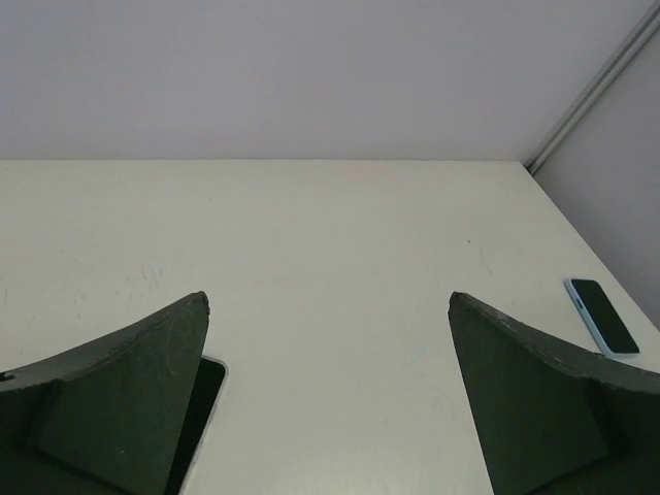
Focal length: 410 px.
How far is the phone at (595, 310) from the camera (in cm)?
67.1
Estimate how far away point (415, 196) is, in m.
0.76
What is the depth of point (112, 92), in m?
0.54
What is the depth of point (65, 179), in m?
0.57
